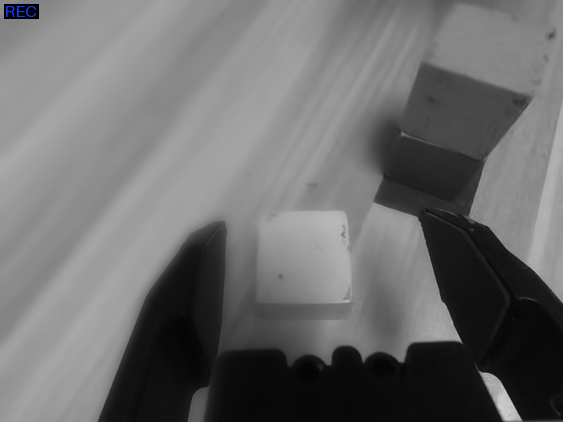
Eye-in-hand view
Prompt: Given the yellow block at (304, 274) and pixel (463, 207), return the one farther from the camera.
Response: Pixel (463, 207), by depth.

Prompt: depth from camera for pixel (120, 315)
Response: 0.167 m from the camera.

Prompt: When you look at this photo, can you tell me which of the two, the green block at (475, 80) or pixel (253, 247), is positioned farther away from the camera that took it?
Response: pixel (253, 247)

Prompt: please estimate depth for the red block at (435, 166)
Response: Looks like 0.170 m.

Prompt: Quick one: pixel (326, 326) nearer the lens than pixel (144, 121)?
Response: Yes.

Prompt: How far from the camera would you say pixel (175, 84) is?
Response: 0.233 m, roughly.

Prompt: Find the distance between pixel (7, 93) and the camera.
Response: I'd say 0.234 m.

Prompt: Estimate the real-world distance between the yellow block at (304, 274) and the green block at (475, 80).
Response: Roughly 0.097 m.

